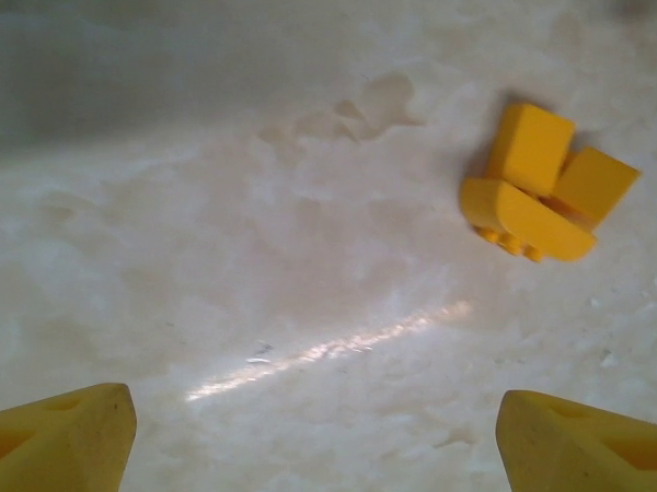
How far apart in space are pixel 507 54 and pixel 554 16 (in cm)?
3.2

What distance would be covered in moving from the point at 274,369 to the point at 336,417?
46 mm

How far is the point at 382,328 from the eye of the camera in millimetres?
226

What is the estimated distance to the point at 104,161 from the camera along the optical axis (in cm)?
17.7

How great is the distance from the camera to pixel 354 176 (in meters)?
0.21

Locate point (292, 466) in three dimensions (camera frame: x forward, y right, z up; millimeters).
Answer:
(228, -19, -119)

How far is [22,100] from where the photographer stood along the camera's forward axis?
0.540ft

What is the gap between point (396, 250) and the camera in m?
0.22

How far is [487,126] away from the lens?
0.722 feet

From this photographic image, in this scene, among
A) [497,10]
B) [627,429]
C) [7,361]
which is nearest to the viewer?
[627,429]

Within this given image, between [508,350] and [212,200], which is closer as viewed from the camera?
[212,200]

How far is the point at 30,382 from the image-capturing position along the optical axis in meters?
0.18

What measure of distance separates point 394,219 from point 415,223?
1.2cm

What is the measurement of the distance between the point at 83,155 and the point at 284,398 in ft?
0.48

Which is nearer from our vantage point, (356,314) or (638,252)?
(356,314)

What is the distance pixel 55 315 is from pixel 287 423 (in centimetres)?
12.3

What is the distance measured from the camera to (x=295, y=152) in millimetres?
197

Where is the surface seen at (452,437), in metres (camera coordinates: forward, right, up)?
(0.253, 0.073, -0.113)

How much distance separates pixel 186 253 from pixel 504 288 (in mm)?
170

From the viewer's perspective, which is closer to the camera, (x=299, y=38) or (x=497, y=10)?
(x=299, y=38)

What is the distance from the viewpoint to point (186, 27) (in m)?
0.17

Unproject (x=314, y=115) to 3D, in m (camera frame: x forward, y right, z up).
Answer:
(0.196, -0.006, 0.059)

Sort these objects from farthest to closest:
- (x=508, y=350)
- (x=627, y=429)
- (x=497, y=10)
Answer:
(x=508, y=350)
(x=497, y=10)
(x=627, y=429)
